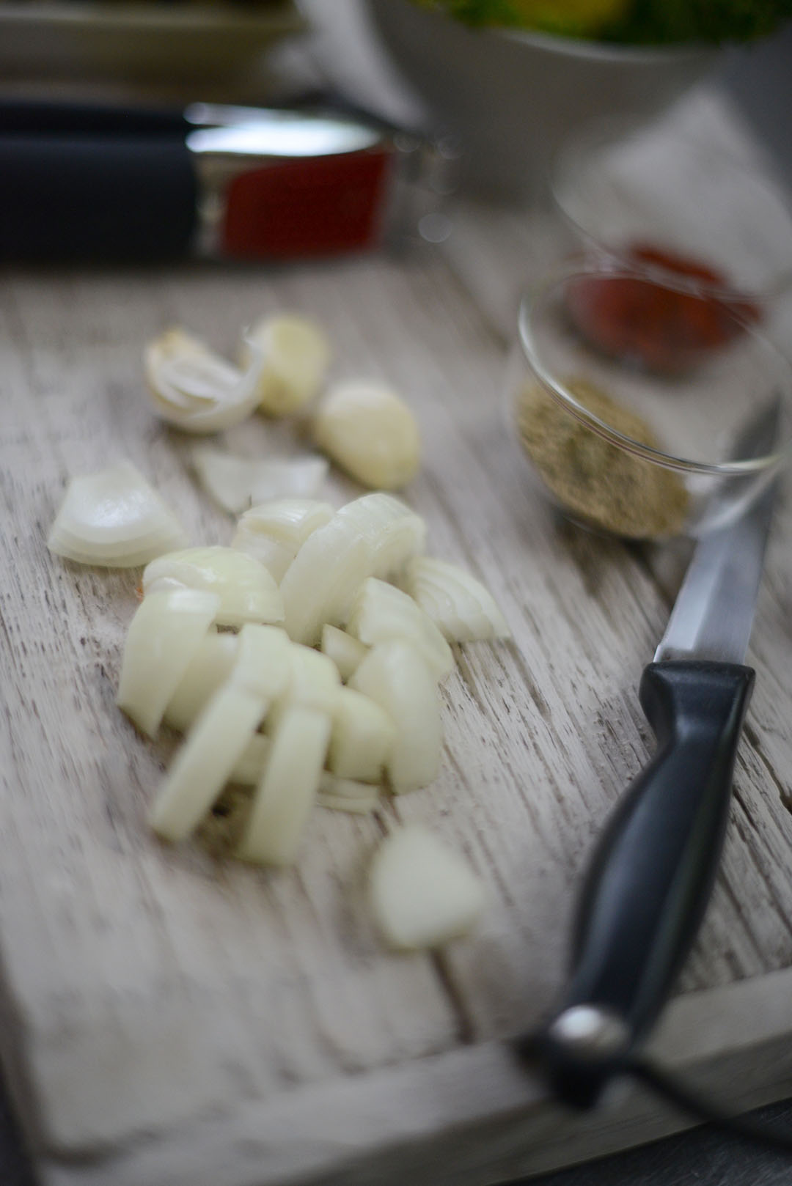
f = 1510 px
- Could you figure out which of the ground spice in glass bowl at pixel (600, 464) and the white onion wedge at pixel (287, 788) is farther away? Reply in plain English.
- When the ground spice in glass bowl at pixel (600, 464) and the white onion wedge at pixel (287, 788) are compared by camera distance, the farther is the ground spice in glass bowl.
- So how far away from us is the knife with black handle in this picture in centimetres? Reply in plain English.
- Measured from the camera, the knife with black handle is 29.5 cm away.
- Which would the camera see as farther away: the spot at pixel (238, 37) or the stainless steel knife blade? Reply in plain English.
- For the spot at pixel (238, 37) versus the stainless steel knife blade, the deeper object is the spot at pixel (238, 37).
